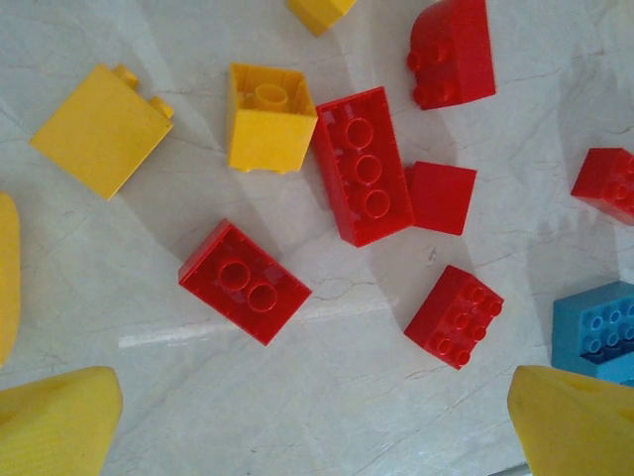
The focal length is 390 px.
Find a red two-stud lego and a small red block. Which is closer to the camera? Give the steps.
Red two-stud lego: at (230, 273), depth ≈ 16.2 cm
Small red block: at (441, 188), depth ≈ 18.5 cm
Compare the depths: 16.2 < 18.5
Closer: red two-stud lego
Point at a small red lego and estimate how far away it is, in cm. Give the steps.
Location: (604, 185)
Opposite edges: (601, 210), (627, 151)
Size in pixels = √((627 − 601)² + (210 − 151)²) = 64 px
Actual size ≈ 3.7 cm
Distance = focal length × actual size ÷ size in pixels = 390 × 3.7 ÷ 64 = 22.5 cm
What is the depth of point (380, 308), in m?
0.213
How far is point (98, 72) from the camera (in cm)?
13.7
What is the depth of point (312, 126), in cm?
15.2
